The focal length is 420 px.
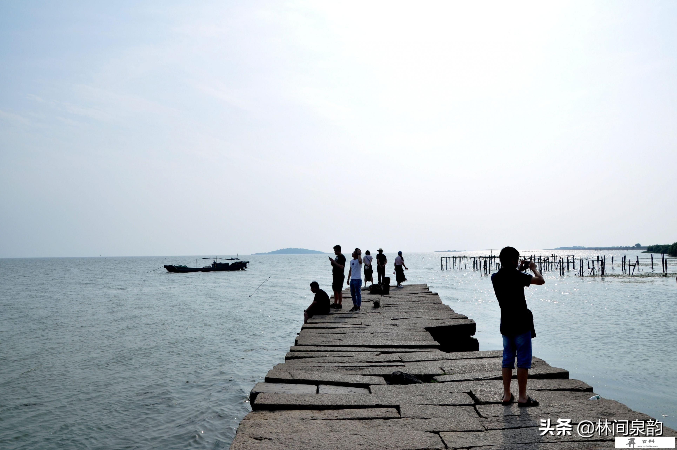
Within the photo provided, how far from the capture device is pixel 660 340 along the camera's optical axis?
13.4m

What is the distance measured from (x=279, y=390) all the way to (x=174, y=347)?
10050 millimetres

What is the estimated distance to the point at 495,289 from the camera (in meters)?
4.75

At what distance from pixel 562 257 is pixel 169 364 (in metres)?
64.5

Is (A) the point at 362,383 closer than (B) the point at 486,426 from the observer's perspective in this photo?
No

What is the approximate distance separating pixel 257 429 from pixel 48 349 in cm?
1368

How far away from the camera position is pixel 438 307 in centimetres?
1293

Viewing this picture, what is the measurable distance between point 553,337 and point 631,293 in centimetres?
1790

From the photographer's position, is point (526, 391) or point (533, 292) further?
point (533, 292)

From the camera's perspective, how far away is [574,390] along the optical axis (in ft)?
16.9

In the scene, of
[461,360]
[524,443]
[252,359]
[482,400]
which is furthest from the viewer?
[252,359]

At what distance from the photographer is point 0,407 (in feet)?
28.9

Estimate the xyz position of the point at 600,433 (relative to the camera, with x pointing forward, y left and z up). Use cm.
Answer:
(393, -243, -193)

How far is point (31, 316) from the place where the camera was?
73.7 feet

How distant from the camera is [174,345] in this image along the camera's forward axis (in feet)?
47.0

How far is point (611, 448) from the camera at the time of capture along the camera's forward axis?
12.0 ft

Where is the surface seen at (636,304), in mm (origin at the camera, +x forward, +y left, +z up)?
(22016, -15453, -4132)

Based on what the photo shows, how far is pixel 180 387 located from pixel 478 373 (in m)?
7.04

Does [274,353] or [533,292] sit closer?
[274,353]

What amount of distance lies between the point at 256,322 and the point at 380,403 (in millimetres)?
14698

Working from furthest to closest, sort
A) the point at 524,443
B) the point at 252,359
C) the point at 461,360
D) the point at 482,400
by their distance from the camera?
1. the point at 252,359
2. the point at 461,360
3. the point at 482,400
4. the point at 524,443

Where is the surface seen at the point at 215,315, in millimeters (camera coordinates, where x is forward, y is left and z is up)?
(21422, 6199, -4560)

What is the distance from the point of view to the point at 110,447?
6977 millimetres
